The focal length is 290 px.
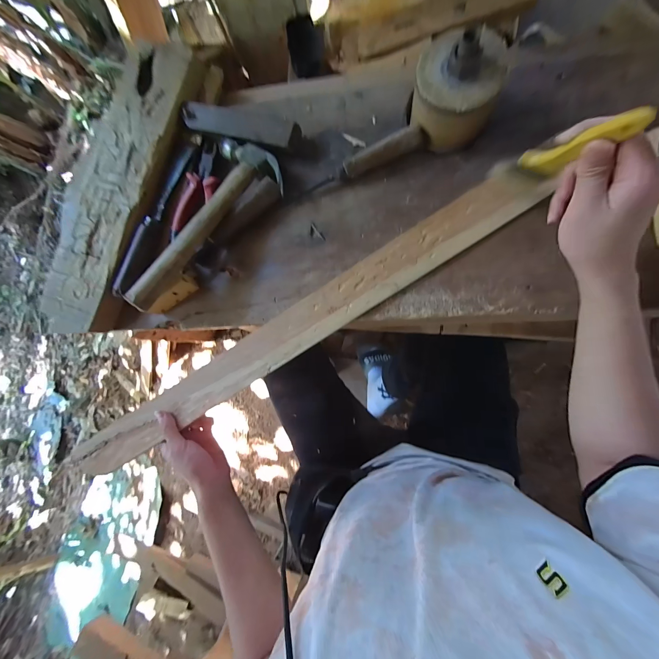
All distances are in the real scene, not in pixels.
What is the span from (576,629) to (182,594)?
50.40 inches

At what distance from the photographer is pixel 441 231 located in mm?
393

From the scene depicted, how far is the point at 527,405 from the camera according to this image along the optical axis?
40.62 inches

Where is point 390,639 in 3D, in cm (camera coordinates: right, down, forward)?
(4.4, 22.6, 21.5)

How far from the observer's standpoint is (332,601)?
25.7 cm

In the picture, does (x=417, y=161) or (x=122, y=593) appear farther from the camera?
(x=122, y=593)

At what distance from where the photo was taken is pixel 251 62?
25.71 inches

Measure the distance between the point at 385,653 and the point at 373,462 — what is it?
12.66 inches

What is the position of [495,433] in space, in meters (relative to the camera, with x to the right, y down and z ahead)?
(0.348, 0.218, 0.619)

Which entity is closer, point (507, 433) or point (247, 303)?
point (247, 303)

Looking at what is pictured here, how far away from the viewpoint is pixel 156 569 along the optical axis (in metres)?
1.01

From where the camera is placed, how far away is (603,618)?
0.19 metres

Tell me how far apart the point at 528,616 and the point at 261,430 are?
1.12m

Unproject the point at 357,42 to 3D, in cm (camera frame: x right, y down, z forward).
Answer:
(4.9, -50.4, 51.7)

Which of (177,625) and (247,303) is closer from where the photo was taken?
(247,303)

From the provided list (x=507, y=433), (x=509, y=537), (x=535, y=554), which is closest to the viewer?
(x=535, y=554)

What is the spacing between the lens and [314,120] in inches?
17.64

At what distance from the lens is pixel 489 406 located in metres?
0.64

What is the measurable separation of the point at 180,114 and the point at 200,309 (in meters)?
0.30

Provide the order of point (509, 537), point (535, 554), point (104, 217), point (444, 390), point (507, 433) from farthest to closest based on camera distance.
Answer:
point (444, 390), point (507, 433), point (104, 217), point (509, 537), point (535, 554)

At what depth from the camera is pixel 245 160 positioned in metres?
0.43

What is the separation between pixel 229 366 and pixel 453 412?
54.1 cm

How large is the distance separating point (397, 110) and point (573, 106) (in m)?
0.23
